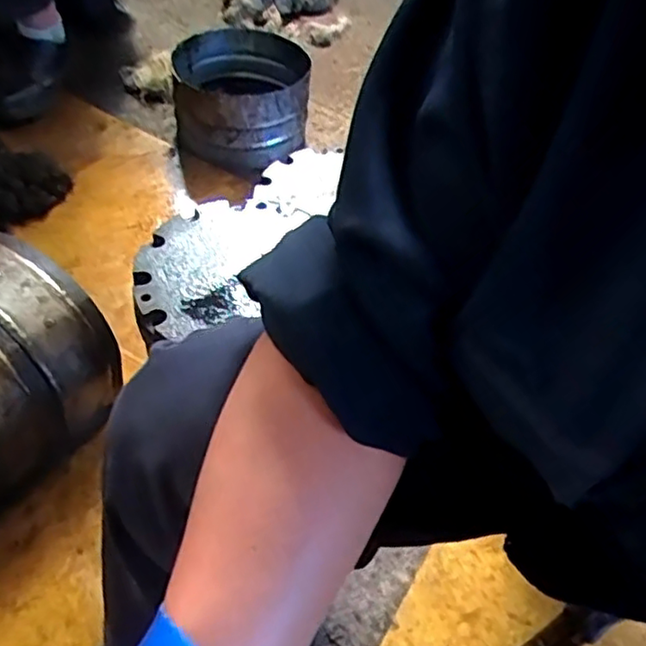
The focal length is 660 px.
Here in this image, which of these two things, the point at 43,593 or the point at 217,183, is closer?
the point at 43,593

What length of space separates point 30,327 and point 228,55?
53.6 cm

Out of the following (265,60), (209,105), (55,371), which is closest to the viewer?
(55,371)

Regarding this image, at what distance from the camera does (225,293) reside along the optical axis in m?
0.61

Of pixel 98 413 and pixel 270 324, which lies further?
pixel 98 413

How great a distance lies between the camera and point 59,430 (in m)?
0.74

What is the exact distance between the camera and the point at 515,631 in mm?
715

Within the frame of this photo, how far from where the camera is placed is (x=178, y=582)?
0.26 meters

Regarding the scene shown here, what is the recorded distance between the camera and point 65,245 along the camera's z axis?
97.2 cm

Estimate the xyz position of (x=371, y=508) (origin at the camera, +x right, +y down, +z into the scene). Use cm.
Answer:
(2.1, 8.1, 28.8)

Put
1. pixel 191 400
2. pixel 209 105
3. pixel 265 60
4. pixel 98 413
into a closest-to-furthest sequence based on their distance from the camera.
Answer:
pixel 191 400 < pixel 98 413 < pixel 209 105 < pixel 265 60

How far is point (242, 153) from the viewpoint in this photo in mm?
1009

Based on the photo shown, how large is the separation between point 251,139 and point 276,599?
0.83 metres

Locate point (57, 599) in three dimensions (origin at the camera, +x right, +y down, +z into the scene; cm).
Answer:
(-28.1, 29.2, 69.3)

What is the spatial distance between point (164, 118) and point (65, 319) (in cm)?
45.5

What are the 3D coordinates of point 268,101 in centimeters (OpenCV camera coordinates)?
(-8.0, -32.4, 95.9)

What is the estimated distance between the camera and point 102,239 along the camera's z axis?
942 millimetres

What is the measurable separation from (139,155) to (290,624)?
0.89m

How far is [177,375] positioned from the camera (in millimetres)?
340

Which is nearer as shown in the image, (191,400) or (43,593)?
(191,400)

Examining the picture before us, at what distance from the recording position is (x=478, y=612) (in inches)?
28.21

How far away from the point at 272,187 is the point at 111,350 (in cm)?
26.8

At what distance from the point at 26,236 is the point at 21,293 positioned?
0.29m
